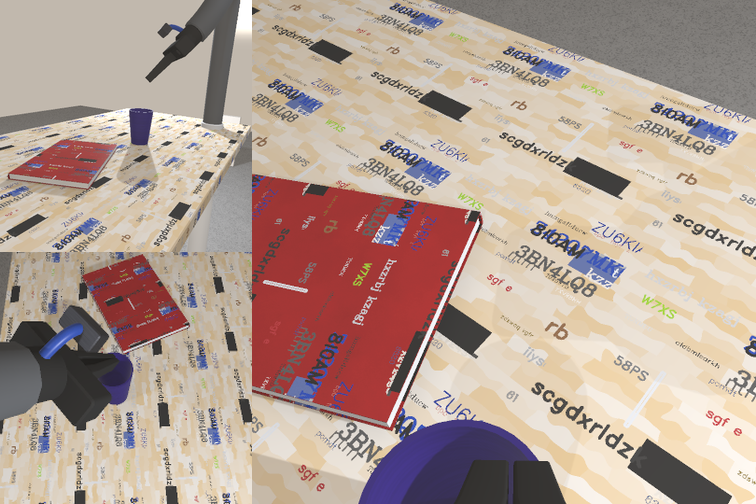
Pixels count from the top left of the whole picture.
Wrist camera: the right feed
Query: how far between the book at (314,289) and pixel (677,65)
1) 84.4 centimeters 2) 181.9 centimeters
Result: 2) 181.9 centimeters
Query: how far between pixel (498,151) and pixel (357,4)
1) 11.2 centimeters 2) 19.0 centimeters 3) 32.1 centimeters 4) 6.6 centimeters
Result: 3) 32.1 centimeters
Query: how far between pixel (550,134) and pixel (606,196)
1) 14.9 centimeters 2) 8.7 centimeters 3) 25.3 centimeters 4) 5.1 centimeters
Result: 2) 8.7 centimeters
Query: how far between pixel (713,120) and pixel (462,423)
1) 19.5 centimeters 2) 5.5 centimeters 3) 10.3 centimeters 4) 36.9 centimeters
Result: 4) 36.9 centimeters
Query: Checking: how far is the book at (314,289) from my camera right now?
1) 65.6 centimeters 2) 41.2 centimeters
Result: 2) 41.2 centimeters
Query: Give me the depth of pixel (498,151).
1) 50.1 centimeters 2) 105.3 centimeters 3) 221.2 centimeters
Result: 1) 50.1 centimeters
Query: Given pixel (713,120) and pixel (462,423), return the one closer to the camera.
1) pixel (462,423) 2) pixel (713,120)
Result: 1) pixel (462,423)
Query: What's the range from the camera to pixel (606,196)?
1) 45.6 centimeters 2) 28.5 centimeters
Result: 1) 45.6 centimeters
